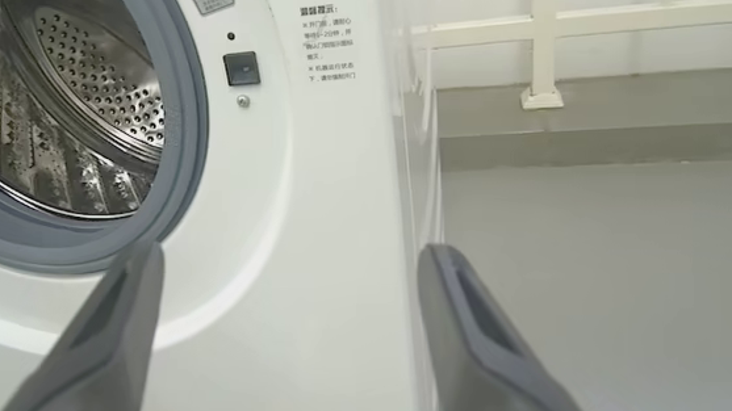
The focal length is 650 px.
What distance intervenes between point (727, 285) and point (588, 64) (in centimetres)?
58.7

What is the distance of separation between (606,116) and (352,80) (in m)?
0.93

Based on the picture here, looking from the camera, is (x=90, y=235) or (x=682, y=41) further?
(x=682, y=41)

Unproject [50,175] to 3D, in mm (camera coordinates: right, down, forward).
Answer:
(-387, -38, 749)

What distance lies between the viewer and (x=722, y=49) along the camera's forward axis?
130.4 centimetres

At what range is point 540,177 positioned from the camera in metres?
1.21

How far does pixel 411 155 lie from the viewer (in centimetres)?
47.3

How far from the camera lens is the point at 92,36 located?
0.78 metres

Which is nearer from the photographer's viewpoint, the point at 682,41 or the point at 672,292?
the point at 672,292

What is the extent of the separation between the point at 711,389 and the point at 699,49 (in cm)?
78.4

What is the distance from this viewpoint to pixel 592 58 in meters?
1.34

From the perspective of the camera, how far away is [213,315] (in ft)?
1.63

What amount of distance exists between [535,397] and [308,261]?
15.22 inches

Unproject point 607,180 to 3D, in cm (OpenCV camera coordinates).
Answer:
(40.4, -4.4, 117.7)

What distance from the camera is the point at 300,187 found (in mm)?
430

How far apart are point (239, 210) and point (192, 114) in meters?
0.08

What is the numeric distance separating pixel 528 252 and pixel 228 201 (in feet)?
2.11

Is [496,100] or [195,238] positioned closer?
[195,238]

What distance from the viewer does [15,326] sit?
1.819 feet

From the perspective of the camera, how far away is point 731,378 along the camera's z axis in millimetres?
760

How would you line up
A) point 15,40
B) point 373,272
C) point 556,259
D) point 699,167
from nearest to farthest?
point 373,272
point 15,40
point 556,259
point 699,167

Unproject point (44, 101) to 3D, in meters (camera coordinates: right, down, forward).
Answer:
(-0.427, -0.139, 0.808)

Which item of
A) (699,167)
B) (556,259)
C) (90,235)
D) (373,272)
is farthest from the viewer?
(699,167)
